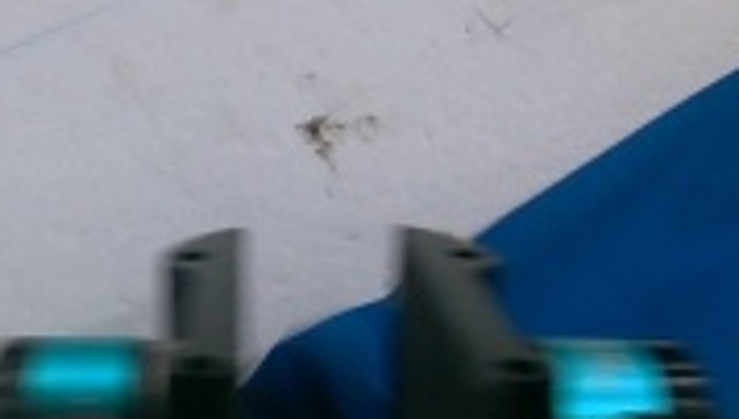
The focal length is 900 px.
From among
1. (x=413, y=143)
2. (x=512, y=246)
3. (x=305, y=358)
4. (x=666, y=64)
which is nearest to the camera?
(x=305, y=358)

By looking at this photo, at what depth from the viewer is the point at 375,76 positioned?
0.157 m

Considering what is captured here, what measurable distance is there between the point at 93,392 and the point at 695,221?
0.293ft

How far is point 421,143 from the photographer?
0.496ft

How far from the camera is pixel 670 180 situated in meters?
0.138

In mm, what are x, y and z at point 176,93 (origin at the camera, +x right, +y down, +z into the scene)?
(-32, -19, 147)

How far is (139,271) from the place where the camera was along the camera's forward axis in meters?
0.127

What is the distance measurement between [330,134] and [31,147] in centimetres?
4.7

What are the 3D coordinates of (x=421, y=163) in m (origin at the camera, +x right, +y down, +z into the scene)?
(0.008, -0.007, 0.149)

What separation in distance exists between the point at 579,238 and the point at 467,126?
1.30 inches

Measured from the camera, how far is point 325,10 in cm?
16.3

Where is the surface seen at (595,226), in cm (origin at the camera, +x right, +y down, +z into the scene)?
(3.1, 0.3, 13.2)

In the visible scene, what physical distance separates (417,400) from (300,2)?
92 mm

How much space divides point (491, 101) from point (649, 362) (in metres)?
0.080

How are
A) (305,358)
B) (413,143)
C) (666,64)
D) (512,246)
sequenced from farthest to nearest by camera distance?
(666,64) → (413,143) → (512,246) → (305,358)

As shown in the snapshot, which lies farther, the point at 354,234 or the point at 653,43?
the point at 653,43

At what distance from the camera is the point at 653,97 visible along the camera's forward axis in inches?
6.57

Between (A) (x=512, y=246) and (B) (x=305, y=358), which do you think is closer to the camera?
(B) (x=305, y=358)

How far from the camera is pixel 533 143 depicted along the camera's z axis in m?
0.156

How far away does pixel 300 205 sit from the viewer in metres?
0.140

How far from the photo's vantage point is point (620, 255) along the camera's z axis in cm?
12.8

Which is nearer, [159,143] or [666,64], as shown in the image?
[159,143]

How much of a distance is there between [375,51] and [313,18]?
1.2 cm
